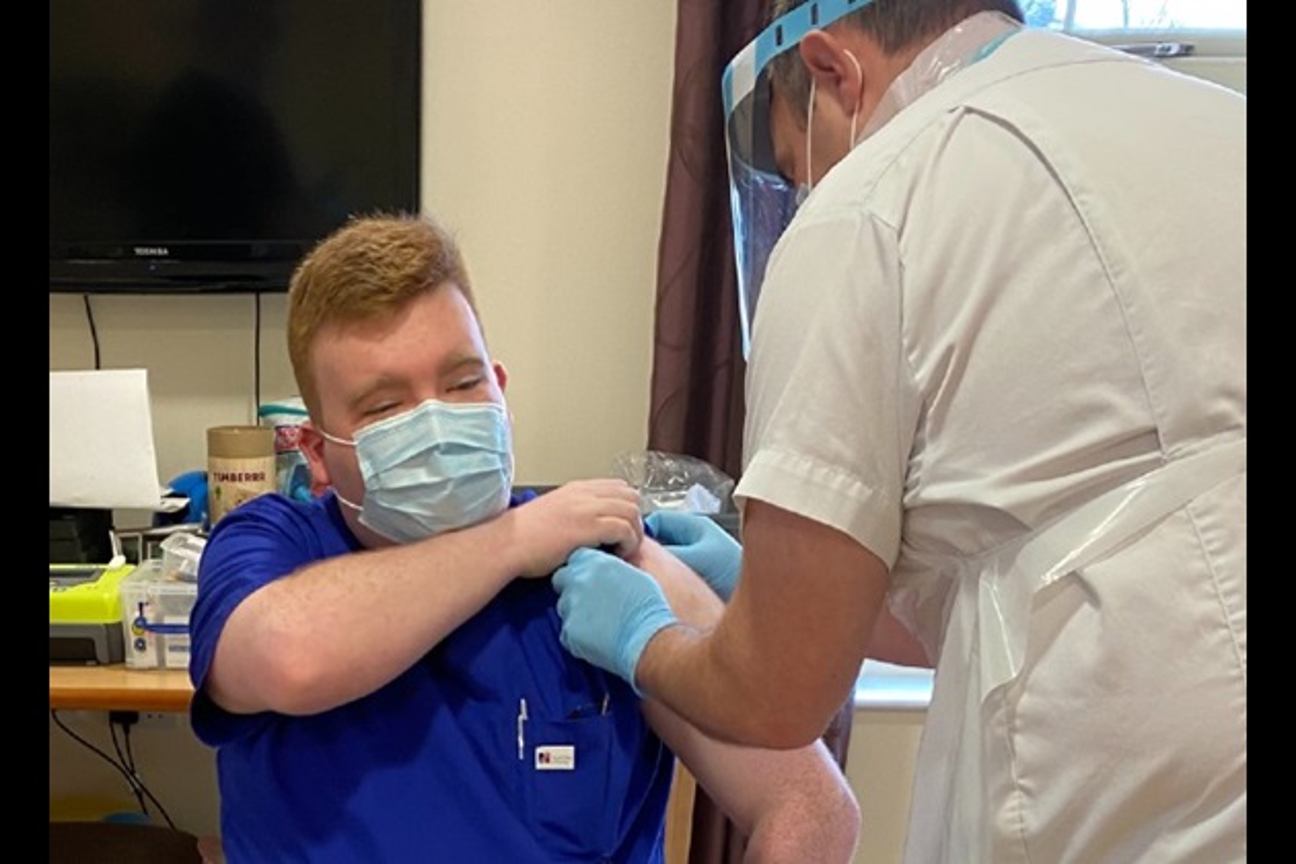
What would you say the width of the blue latex glove at 609,612 is? Roughly is fine.
9 centimeters

How far off is the blue latex glove at 609,612 from whoever took this picture? Roughly is fine.
160 centimeters

Measure the straight-line distance from the plastic storage container at 157,618 to the blue face mask at 433,470. Roughly is fine.
68 centimeters

What depth does the camera see the plastic storage container at 157,618 at? Roughly is fine.
221 centimeters

Estimate how far from the lens the face mask ear loop at 809,136 is. Roughly is fine.
157 centimeters

